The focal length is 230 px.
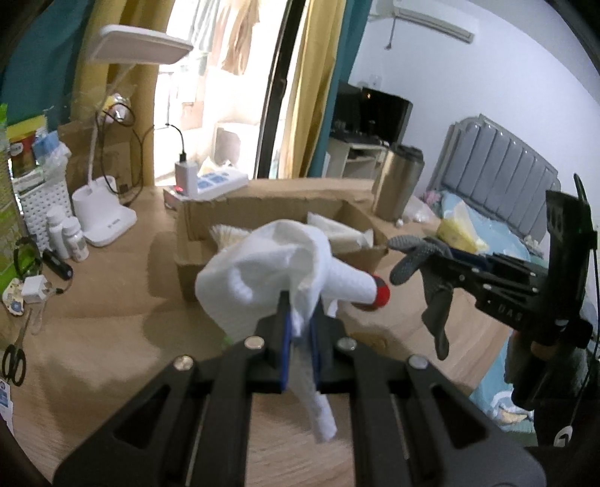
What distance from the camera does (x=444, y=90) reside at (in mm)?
1443

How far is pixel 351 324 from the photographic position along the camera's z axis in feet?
0.850

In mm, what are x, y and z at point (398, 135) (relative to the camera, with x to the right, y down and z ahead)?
(831, -892, 1643)

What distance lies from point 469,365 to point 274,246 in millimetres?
316

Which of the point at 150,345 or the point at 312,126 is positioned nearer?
the point at 150,345

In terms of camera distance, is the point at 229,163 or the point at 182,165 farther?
the point at 229,163

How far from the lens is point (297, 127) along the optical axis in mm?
960

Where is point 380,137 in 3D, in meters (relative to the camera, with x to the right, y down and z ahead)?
(0.695, -0.884, 1.713)

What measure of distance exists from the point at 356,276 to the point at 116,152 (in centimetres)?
46.8

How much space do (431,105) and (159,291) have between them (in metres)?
2.347

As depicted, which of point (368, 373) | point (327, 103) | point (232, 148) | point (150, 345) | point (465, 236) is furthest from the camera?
point (232, 148)

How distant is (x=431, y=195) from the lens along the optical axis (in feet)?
5.638

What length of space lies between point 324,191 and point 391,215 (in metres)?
0.174

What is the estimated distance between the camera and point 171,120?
186.0 cm

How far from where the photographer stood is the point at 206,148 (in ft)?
7.808

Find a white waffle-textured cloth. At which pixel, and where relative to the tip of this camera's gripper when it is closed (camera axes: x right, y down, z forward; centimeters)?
(270,277), offset (-1.4, -1.7, -1.4)

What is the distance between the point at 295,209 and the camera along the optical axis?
351 millimetres

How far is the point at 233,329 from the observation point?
0.128 metres

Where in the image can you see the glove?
(424,270)
